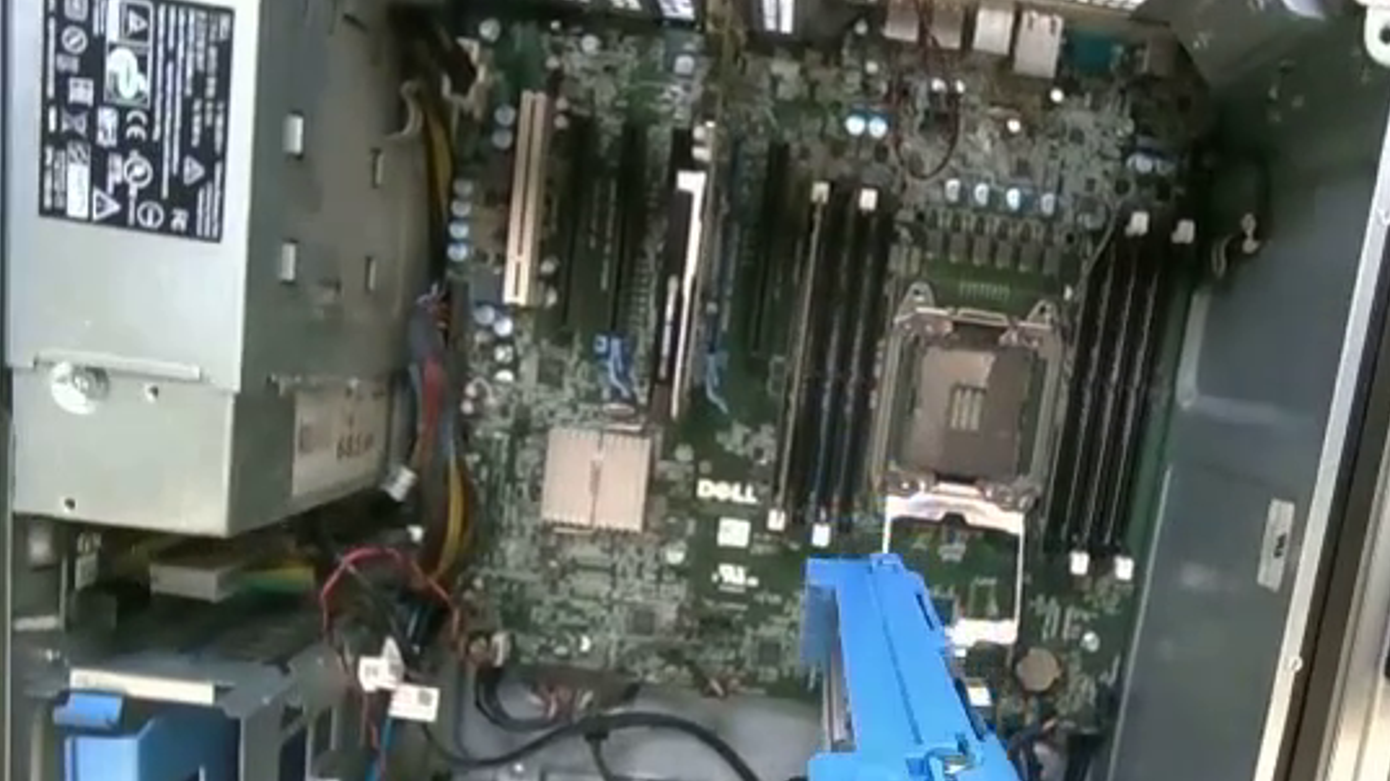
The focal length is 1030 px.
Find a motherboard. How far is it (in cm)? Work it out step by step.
Position in the image: (847, 298)
Endpoints: (788, 694), (832, 52)
Apparent size = √((832 - 788)² + (694 - 52)²) = 644 px
True size ≈ 28.6 cm
Depth = focal length × true size / apparent size = 1030 × 28.6 / 644 = 45.7 cm
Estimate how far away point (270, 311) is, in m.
0.31
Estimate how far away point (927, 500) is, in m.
0.46
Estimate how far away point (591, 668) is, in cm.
47.3
